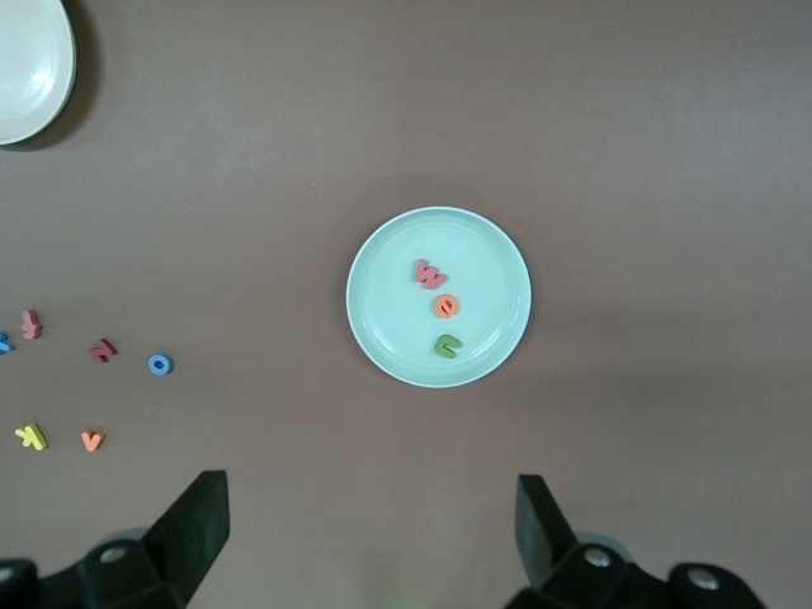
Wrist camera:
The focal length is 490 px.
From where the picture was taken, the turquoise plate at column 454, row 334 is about 22 inches away.
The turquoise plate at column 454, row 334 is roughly 8 inches across.
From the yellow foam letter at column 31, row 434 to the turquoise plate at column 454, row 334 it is 21 inches.
